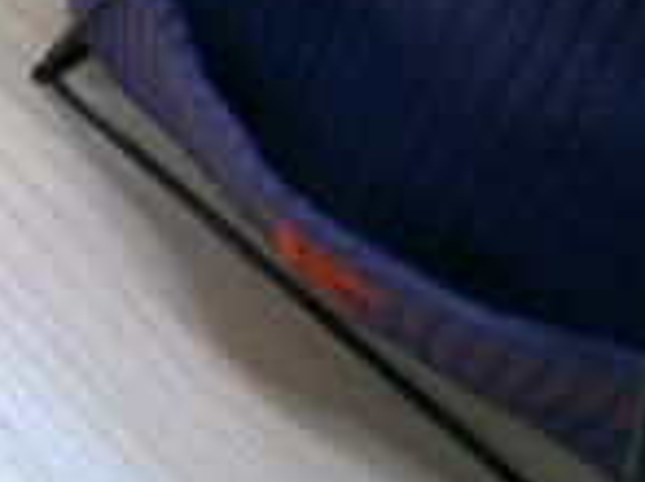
Which one is farther, camera-wise: the beanie at 528,10 or the spot at 563,435?
Answer:
It would be the spot at 563,435.
Is the spot at 63,190 farther from the camera than the spot at 546,138, or is it the other way around?
Answer:
The more distant is the spot at 63,190.
Estimate how far the beanie at 528,10 lies from the spot at 283,370 in the physical scene. (Unit: metres)
Answer:
Approximately 0.097 m.
please estimate depth for the spot at 489,230
(Unit: metres)
Answer:
0.198 m.
Based on this photo, what's the distance between the spot at 63,190 and the spot at 629,392? (Unit: metres)
Answer:
About 0.133 m.
Using depth, how far is the spot at 563,435 from the spot at 489,230? (Unit: metres)
Answer:
Around 0.047 m, point to point.
Camera-to-spot at 629,392 range? (Unit: metres)
Answer:
Roughly 0.179 m from the viewpoint.
